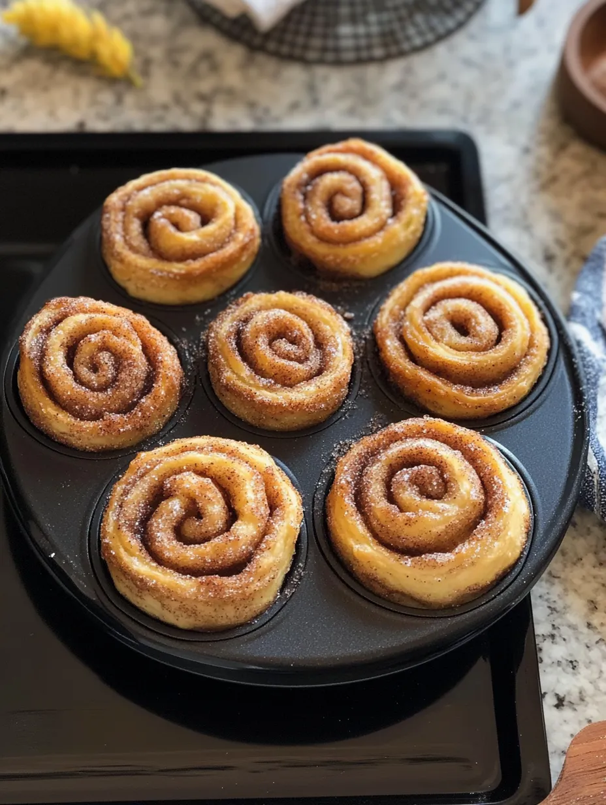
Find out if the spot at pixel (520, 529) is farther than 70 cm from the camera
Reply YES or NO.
NO.
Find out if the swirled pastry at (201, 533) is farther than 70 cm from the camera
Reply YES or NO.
NO.
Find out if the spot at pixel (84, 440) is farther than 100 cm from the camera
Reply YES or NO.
NO.
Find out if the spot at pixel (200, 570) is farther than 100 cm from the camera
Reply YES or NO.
NO.
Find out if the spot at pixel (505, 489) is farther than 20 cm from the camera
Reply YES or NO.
YES.
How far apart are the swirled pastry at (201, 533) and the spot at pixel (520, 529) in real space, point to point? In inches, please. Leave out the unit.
4.9
